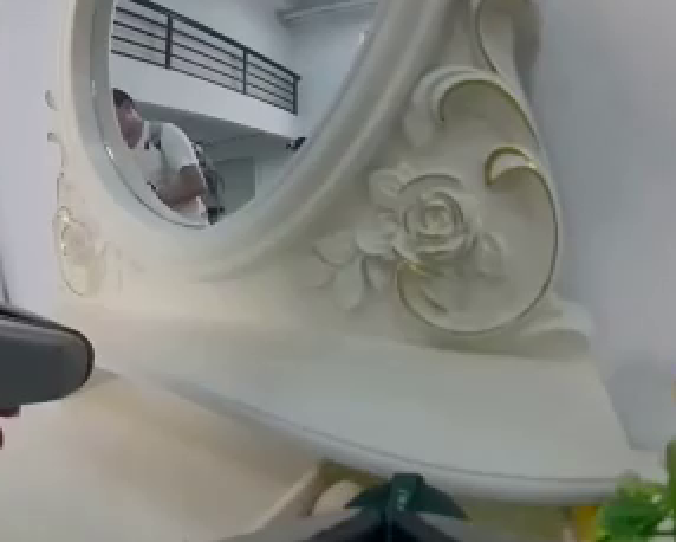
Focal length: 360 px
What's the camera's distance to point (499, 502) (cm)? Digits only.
12.1
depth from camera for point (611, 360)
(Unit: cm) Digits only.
21.1
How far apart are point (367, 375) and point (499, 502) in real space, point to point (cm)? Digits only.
12.1
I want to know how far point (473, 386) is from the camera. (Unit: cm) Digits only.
20.0
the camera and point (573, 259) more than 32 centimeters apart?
No.
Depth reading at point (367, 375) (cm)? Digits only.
22.8
